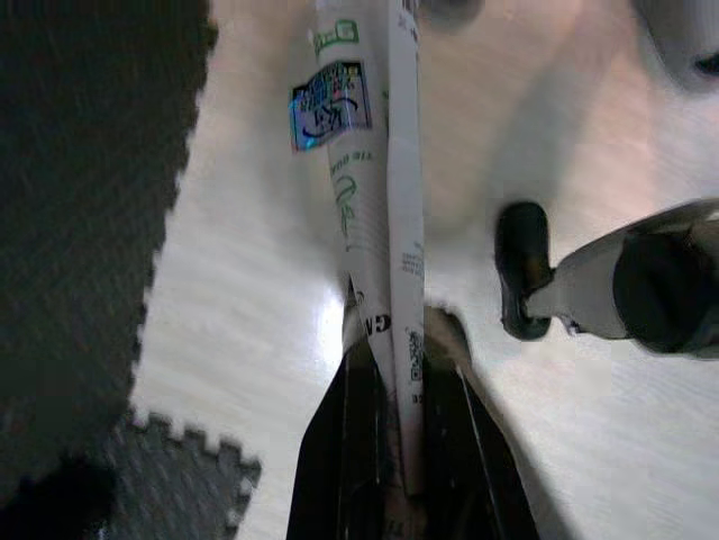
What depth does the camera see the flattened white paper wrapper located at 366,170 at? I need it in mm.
95 millimetres

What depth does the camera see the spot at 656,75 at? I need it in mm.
624 millimetres

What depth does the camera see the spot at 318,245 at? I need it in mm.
655 millimetres

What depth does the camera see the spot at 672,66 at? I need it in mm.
620 millimetres

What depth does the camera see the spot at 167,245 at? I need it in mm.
643 millimetres

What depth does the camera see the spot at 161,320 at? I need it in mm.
658 millimetres

